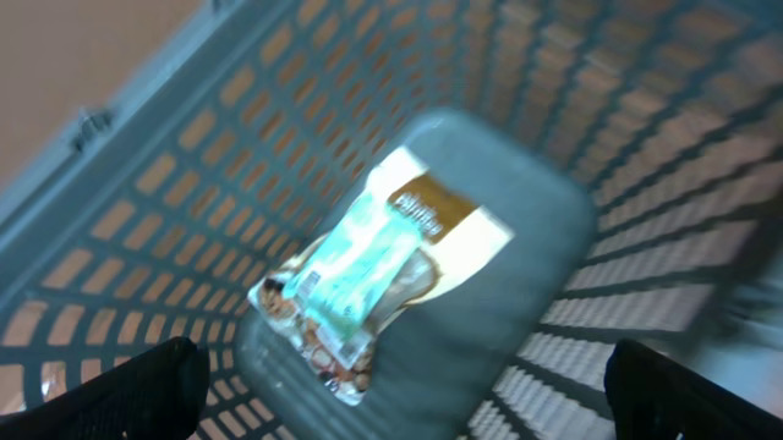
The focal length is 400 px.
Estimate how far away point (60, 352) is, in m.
0.244
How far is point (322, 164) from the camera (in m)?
0.368
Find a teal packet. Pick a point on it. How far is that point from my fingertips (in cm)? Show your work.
Where the fingertips would meet: at (388, 361), depth ≈ 9.5 cm
Teal packet: at (338, 286), depth ≈ 35.1 cm
Forward = object depth − fingertip depth = 35.1 − 9.5 = 25.6 cm
Right of the fingertips ≈ -4.7 cm
Down from the fingertips ≈ 2.4 cm
Distance = √(forward² + right² + down²) = √(25.6² + (-4.7)² + 2.4²) = 26.1 cm
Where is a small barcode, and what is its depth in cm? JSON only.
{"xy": [311, 281], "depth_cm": 35.7}
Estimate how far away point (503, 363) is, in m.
0.362
